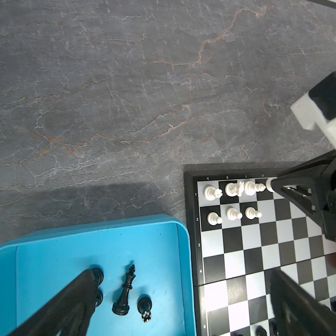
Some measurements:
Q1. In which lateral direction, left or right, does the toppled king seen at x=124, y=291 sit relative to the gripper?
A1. That's left.

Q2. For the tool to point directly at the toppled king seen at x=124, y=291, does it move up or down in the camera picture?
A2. Direction: down.

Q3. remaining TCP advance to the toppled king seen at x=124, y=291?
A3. Around 78 millimeters to go.

